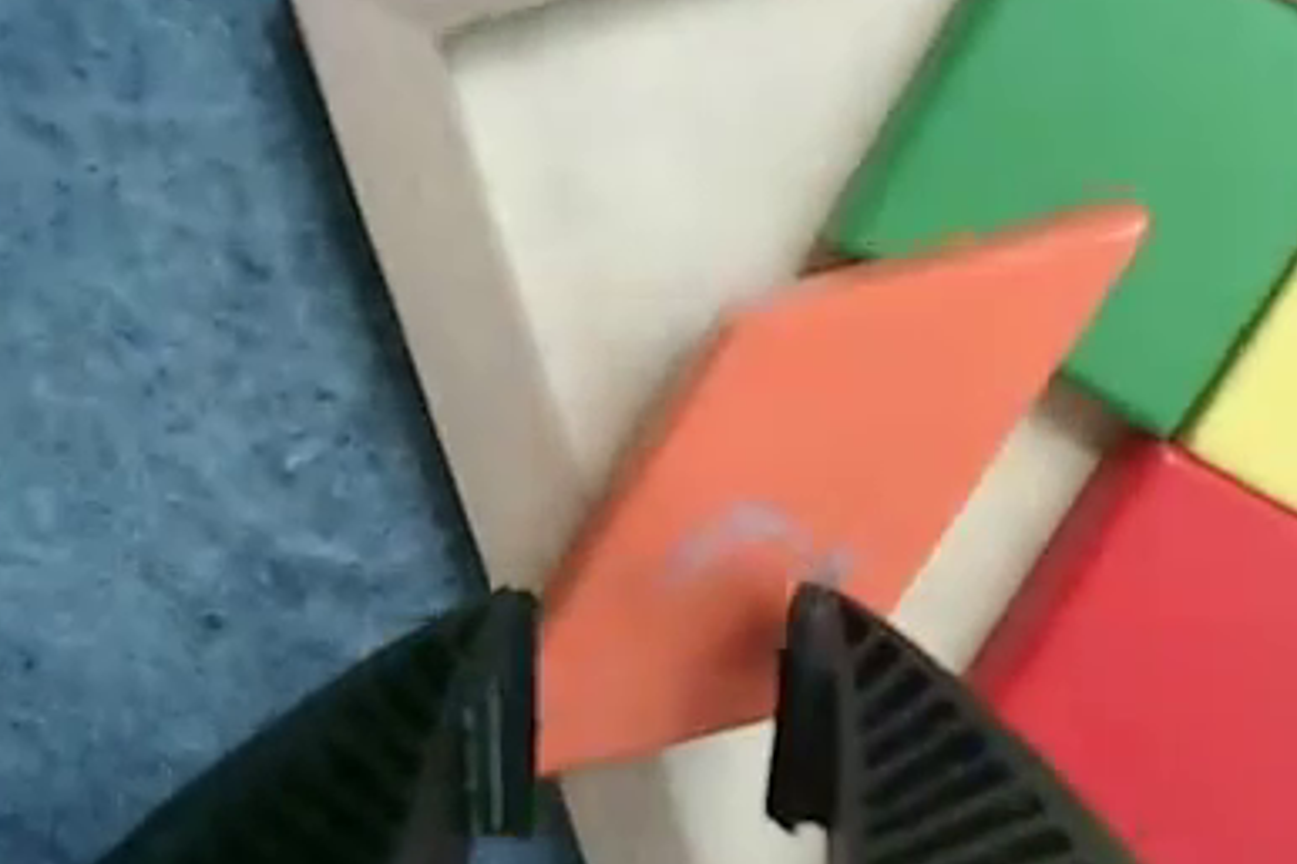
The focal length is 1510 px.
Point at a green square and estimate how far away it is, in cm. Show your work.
Pixel: (1120, 156)
Edge pixels: (936, 43), (1295, 261)
Span in pixels = sqrt((1295 - 936)^2 + (261 - 43)^2) = 420 px
True span ≈ 3.6 cm
Distance from the camera = focal length * true span / span in pixels = 1510 * 3.6 / 420 = 12.9 cm
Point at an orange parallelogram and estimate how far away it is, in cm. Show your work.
Pixel: (831, 442)
Edge pixels: (676, 381), (933, 553)
Span in pixels = sqrt((933 - 676)^2 + (553 - 381)^2) = 309 px
True span ≈ 2.7 cm
Distance from the camera = focal length * true span / span in pixels = 1510 * 2.7 / 309 = 13.2 cm
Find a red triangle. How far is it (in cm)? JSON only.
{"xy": [1268, 707], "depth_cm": 14.0}
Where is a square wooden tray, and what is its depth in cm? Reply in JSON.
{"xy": [404, 189], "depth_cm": 12.8}
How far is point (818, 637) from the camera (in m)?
0.12
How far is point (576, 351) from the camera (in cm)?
13.7
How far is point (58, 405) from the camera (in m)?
0.14
